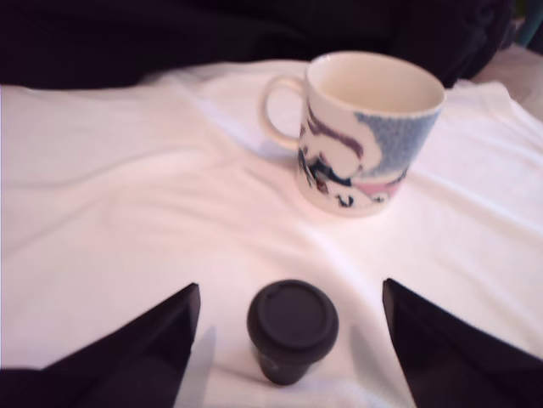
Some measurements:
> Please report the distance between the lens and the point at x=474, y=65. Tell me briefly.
Measured from the camera, the point at x=474, y=65 is 0.460m away.
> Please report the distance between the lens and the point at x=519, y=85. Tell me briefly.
Measured from the camera, the point at x=519, y=85 is 0.507m away.
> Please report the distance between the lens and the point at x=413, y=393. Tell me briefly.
Measured from the camera, the point at x=413, y=393 is 0.109m away.
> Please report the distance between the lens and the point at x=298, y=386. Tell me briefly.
Measured from the camera, the point at x=298, y=386 is 0.152m away.
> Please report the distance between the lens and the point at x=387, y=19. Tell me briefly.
Measured from the camera, the point at x=387, y=19 is 0.432m away.
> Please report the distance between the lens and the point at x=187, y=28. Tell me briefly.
Measured from the camera, the point at x=187, y=28 is 0.351m away.
